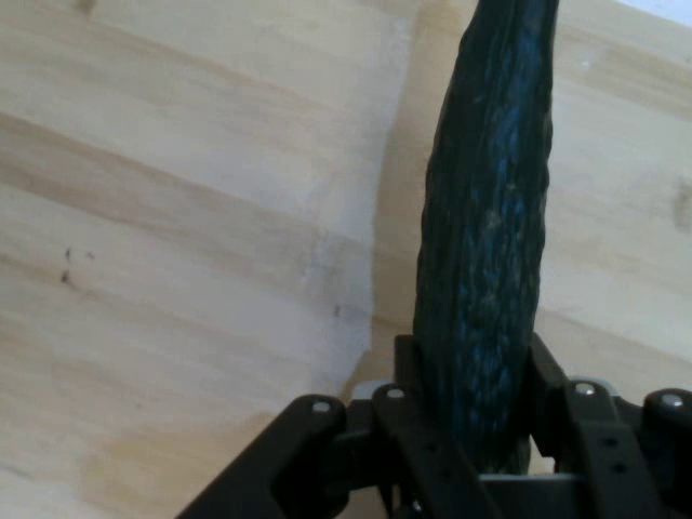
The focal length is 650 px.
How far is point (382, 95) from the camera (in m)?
0.265
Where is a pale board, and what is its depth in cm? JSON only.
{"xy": [195, 250], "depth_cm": 24.1}
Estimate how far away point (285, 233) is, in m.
0.246
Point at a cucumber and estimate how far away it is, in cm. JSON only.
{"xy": [487, 260], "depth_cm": 15.4}
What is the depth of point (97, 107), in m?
0.252
